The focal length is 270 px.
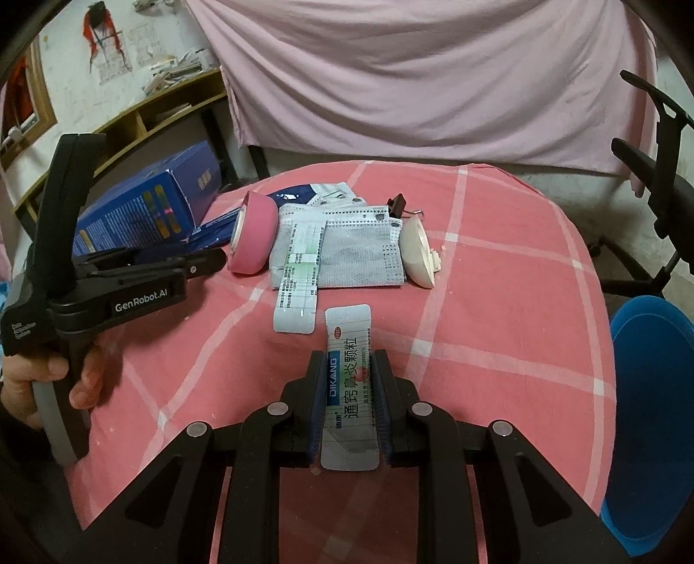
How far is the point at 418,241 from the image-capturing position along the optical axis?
0.155 metres

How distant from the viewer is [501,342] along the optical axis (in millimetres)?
115

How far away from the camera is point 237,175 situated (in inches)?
56.80

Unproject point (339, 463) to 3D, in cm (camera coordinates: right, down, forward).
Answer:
(-0.2, 6.9, 8.9)

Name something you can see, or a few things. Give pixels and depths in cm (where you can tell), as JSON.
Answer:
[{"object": "binder clip", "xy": [397, 204], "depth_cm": 20.9}, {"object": "paper strip", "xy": [299, 282], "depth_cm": 15.1}, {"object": "blue bin", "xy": [651, 391]}]

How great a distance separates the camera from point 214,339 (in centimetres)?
14.2

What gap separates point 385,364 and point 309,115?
1090 millimetres

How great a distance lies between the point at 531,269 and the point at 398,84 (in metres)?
0.893

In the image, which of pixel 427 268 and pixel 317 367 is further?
pixel 427 268

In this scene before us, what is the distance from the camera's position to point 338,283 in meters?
0.153

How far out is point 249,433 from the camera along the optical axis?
62 mm

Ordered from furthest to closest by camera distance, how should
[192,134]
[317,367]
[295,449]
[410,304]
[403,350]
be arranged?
[192,134]
[410,304]
[403,350]
[317,367]
[295,449]

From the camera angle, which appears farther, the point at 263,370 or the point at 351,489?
the point at 263,370

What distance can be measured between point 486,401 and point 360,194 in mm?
200

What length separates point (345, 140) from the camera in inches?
37.29

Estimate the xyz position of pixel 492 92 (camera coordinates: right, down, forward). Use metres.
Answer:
(0.485, -0.647, 0.596)

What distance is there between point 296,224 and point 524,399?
0.544 feet

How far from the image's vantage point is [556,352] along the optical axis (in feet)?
0.340
